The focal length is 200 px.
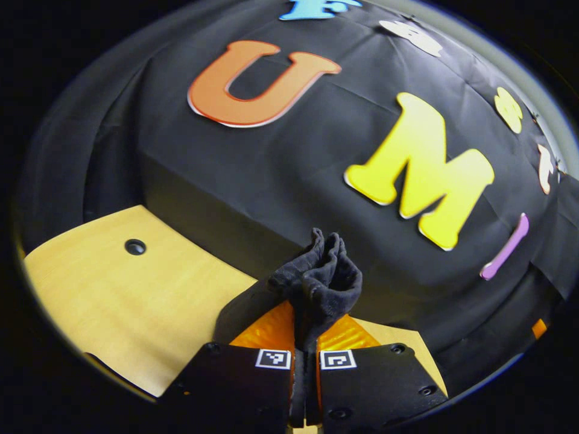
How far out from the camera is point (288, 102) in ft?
1.003

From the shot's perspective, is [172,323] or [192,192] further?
[192,192]

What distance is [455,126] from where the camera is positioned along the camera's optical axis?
0.866 feet

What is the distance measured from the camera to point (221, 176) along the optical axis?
13.69 inches

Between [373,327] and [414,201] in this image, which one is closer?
[414,201]

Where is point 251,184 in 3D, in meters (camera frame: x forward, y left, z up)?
(0.347, 0.071, 0.069)

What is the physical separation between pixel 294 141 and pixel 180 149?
245mm

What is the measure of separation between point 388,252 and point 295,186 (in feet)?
0.792

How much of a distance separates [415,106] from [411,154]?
0.136m

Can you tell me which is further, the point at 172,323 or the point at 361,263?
the point at 361,263

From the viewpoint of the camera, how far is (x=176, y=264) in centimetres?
35.0

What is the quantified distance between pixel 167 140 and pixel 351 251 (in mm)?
489

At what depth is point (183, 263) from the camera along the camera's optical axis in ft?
1.207

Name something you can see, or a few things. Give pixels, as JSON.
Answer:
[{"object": "dark jeans", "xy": [318, 281]}, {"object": "wooden table", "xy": [125, 302]}]

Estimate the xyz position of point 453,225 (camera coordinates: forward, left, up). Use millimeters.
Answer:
(314, -366, -20)

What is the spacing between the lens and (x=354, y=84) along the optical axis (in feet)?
0.934

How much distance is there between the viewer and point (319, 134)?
0.316 meters

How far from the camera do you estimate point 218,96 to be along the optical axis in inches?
12.09
